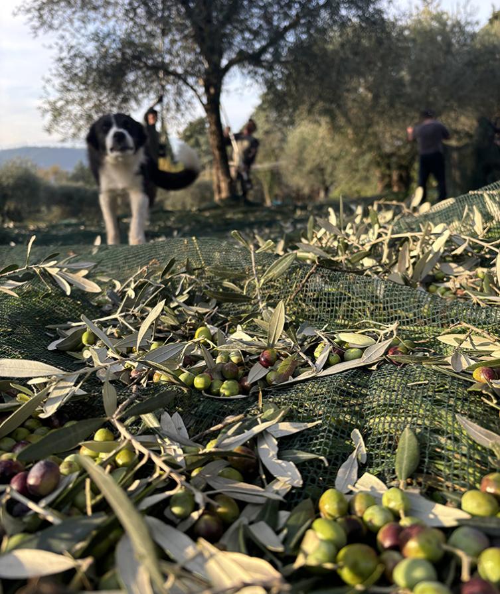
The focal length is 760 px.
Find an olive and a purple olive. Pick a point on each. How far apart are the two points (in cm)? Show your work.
Olive: at (413, 573), depth ≈ 31.3 cm
Purple olive: at (43, 478), depth ≈ 33.9 cm
Offset across the image ≈ 16.2 cm
Depth offset = 33.9 − 31.3 = 2.6 cm
Straight-line distance = √(offset across the image² + depth offset²) = √(16.2² + 2.6²) = 16.4 cm
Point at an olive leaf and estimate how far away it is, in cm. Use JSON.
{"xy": [127, 519], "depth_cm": 30.9}
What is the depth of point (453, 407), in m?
0.373
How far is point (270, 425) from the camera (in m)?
0.366
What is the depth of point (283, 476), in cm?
35.3
